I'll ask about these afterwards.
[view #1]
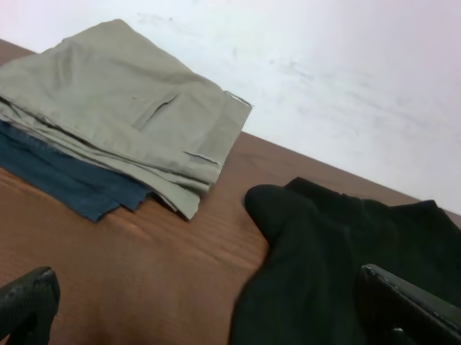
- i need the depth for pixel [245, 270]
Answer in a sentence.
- In this image, the depth of pixel [245, 270] is roughly 32.1 cm.
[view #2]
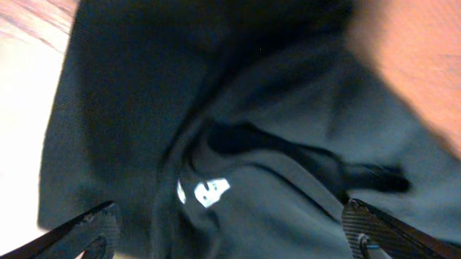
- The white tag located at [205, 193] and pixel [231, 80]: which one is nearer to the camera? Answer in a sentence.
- For the white tag located at [205, 193] versus pixel [231, 80], closer to the camera is pixel [231, 80].
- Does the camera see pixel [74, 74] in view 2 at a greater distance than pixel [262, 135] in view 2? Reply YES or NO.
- NO.
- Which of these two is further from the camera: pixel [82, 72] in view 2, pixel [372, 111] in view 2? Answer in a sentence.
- Checking pixel [82, 72] in view 2 against pixel [372, 111] in view 2, the farther from the camera turns out to be pixel [372, 111] in view 2.
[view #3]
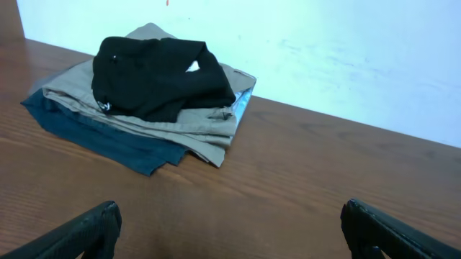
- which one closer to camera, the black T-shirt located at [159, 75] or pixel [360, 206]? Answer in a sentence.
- Between the black T-shirt located at [159, 75] and pixel [360, 206], the lens is nearest to pixel [360, 206].
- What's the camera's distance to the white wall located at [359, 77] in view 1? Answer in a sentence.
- The white wall located at [359, 77] in view 1 lies at roughly 53.8 cm from the camera.
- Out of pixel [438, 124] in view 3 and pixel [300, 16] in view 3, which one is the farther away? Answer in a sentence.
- Between pixel [300, 16] in view 3 and pixel [438, 124] in view 3, the one that lies farther from the camera is pixel [438, 124] in view 3.
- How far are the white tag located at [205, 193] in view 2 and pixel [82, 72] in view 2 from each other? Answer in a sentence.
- A string stretched from the white tag located at [205, 193] in view 2 to pixel [82, 72] in view 2 would measure 9.3 cm.
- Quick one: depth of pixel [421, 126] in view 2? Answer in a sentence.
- Pixel [421, 126] in view 2 lies at roughly 16.5 cm from the camera.
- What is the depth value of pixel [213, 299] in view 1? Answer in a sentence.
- Pixel [213, 299] in view 1 is at a depth of 27.8 cm.
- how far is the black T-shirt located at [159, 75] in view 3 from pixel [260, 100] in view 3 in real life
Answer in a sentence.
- A string stretched from pixel [260, 100] in view 3 to the black T-shirt located at [159, 75] in view 3 would measure 30.3 cm.
